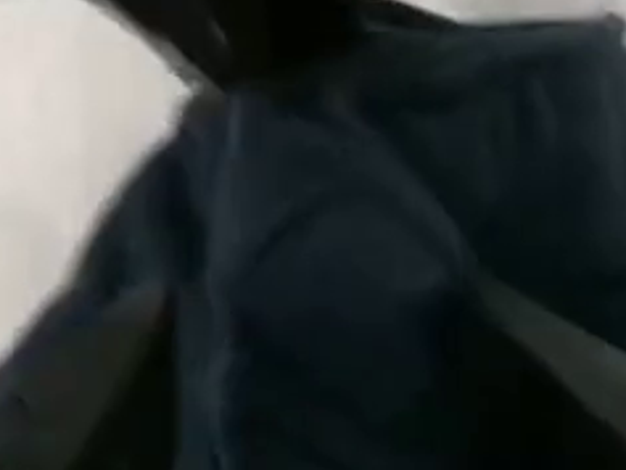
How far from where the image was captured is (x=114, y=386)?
75 mm

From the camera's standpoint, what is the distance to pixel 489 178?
5.26 inches

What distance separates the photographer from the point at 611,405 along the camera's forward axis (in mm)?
75

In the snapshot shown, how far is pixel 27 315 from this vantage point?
0.710 ft

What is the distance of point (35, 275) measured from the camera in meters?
0.218

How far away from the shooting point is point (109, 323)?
88mm

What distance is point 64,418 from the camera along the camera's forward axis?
6.8 cm

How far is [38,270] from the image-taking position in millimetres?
219

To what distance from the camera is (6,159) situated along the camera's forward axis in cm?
22.9
